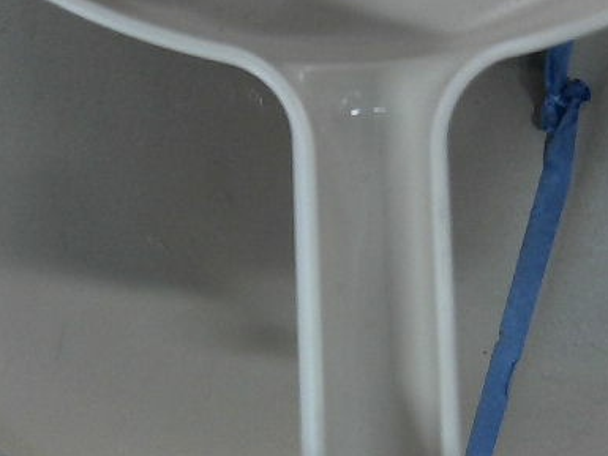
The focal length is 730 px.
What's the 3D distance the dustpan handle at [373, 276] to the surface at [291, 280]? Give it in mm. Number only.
95
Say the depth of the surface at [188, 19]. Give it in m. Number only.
0.188
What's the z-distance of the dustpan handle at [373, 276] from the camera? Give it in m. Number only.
0.151
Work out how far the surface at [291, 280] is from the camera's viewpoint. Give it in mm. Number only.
244
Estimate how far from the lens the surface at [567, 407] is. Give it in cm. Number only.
25.6
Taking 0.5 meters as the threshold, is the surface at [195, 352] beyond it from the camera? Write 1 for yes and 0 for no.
0
